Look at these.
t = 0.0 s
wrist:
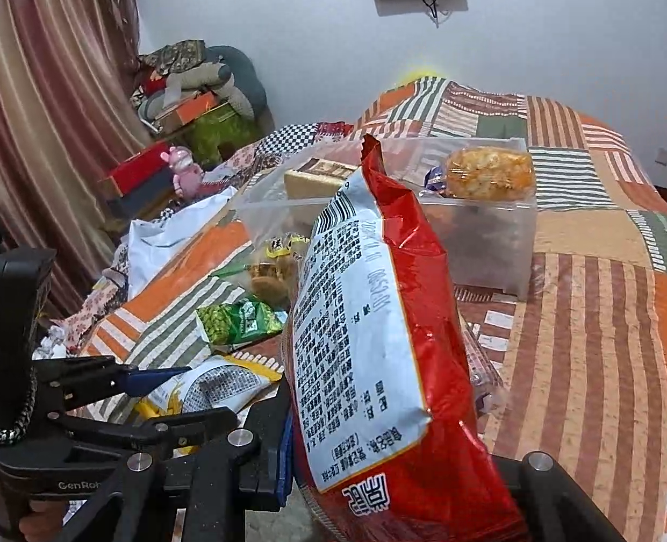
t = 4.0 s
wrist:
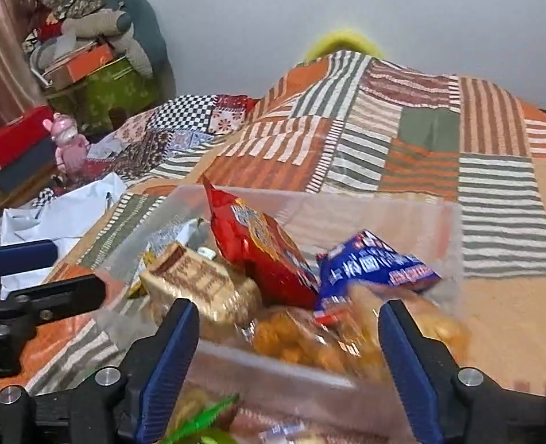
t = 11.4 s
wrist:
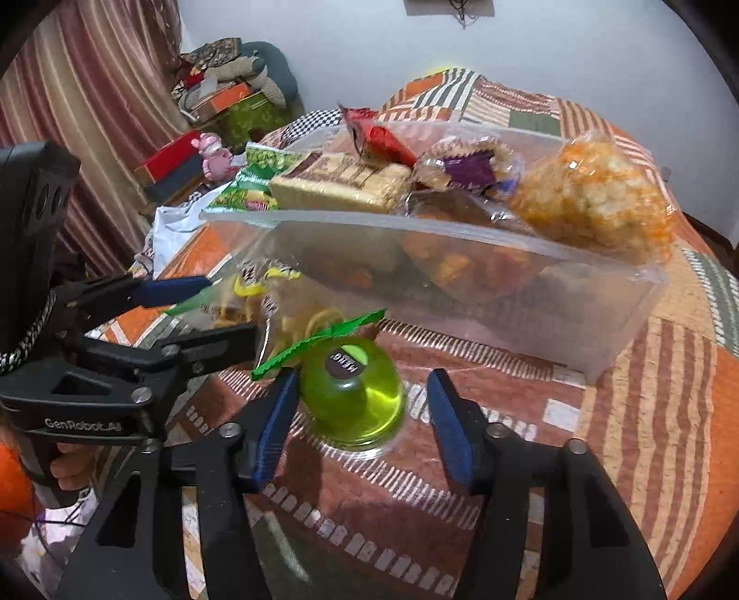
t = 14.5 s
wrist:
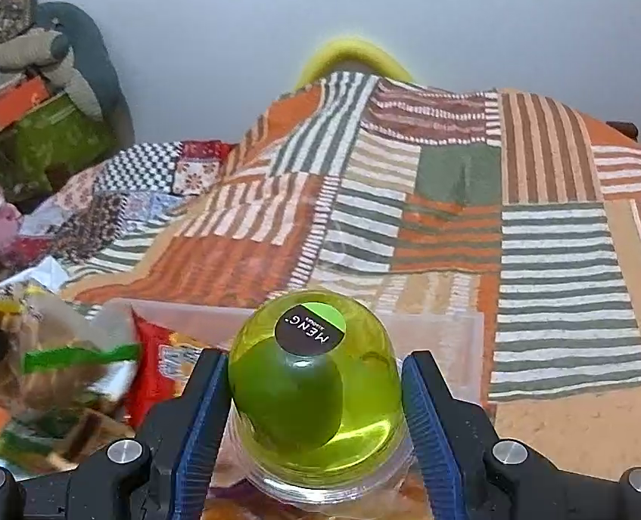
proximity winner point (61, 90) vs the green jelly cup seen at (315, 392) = green jelly cup seen at (315, 392)
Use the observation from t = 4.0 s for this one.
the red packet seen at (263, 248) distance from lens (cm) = 21.9
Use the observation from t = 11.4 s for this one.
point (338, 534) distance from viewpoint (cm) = 8.7
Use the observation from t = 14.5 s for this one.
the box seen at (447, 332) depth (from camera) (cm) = 23.9
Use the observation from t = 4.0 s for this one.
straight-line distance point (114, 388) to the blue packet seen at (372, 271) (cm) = 18.3
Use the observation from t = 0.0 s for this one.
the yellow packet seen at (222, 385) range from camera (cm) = 18.1
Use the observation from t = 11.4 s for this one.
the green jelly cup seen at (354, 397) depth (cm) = 10.4
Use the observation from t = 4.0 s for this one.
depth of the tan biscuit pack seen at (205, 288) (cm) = 21.2
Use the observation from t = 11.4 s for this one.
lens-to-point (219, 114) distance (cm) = 111.6
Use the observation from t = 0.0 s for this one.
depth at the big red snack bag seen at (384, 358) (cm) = 6.3
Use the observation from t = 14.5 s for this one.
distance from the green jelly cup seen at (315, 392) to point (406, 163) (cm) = 51.1
